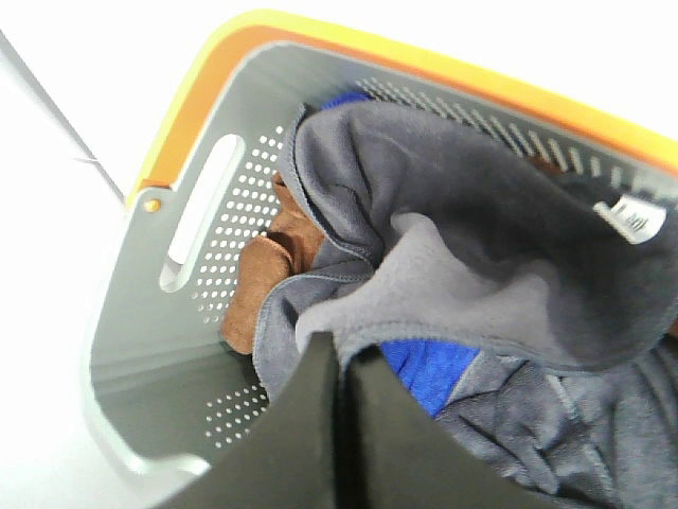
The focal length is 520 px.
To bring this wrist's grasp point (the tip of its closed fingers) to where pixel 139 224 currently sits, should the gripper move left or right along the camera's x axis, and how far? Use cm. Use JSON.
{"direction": "left", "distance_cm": 12.0}

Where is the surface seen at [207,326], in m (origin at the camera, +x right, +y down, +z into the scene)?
(-0.099, 0.072, 0.401)

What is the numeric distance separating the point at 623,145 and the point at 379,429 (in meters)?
0.166

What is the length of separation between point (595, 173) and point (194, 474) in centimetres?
28.3

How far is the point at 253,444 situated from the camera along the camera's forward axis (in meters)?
0.073

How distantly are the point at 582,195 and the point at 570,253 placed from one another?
0.121 feet

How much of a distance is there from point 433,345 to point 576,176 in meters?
0.154

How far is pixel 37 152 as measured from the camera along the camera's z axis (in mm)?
630

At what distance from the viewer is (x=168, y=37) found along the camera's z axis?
556 millimetres

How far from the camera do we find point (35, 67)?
65.8 centimetres

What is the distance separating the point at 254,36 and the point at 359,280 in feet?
0.557

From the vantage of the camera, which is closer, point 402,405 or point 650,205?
point 402,405

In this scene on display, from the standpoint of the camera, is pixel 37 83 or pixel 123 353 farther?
pixel 37 83

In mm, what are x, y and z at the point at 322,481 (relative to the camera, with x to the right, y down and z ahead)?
(-2, 30, 64)

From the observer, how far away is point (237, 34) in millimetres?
281

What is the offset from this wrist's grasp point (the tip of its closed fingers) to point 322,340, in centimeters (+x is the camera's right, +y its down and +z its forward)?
(-0.3, -0.9, -1.1)

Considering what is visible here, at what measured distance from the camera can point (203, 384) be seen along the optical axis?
1.247 ft

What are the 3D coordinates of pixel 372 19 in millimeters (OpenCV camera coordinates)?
(30, -181, 450)

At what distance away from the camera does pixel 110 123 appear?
59.2cm

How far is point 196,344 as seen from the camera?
0.397m

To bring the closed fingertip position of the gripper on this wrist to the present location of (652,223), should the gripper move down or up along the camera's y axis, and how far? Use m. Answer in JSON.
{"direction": "up", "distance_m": 0.036}

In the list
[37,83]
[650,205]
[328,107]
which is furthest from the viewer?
[37,83]

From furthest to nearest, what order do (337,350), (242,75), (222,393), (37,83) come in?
1. (37,83)
2. (222,393)
3. (242,75)
4. (337,350)

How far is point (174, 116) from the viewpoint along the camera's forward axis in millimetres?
299

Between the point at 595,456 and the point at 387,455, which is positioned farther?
the point at 595,456

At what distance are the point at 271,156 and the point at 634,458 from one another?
0.287 metres

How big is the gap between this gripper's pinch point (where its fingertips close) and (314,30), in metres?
0.187
